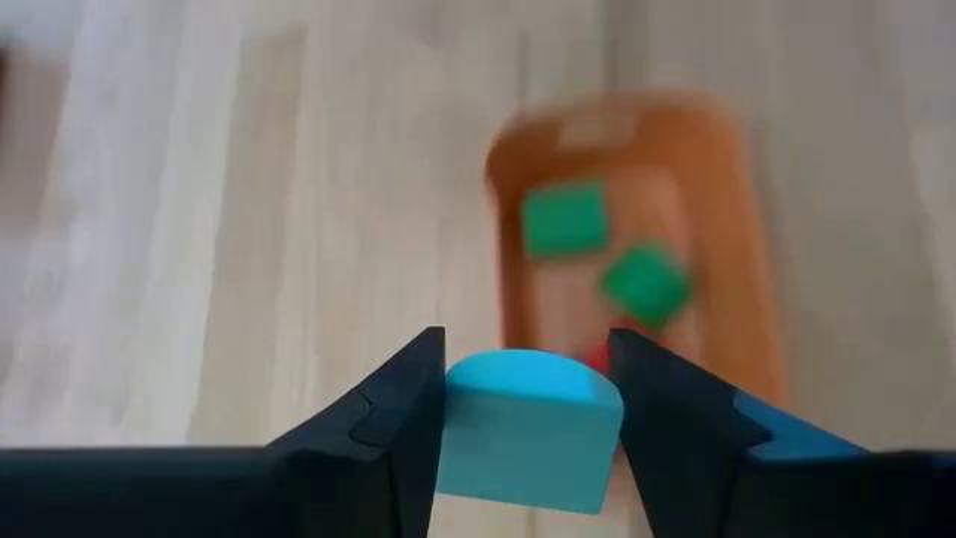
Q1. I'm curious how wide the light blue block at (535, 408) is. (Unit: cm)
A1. Approximately 3.4 cm

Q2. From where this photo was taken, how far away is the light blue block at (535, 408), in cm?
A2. Approximately 9.5 cm

